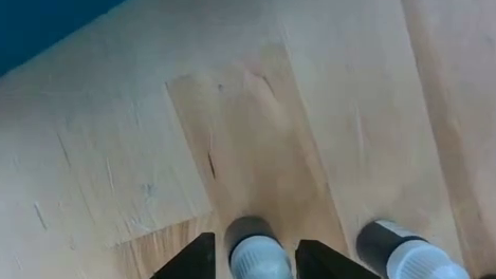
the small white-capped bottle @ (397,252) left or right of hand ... right
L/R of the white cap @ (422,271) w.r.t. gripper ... right
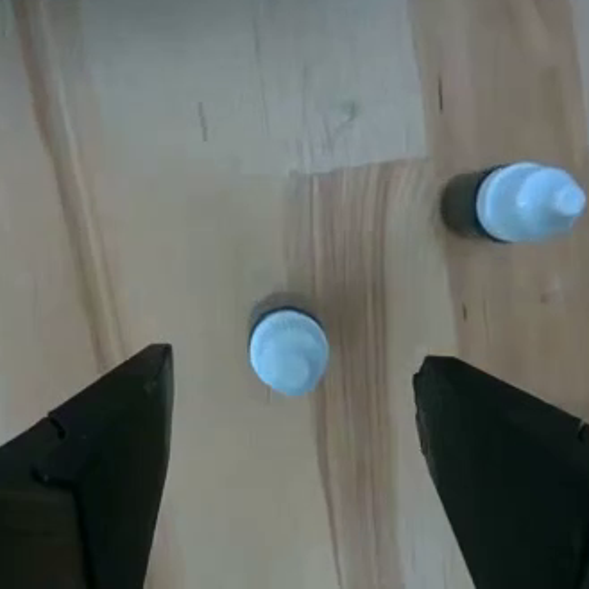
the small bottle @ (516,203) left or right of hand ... right
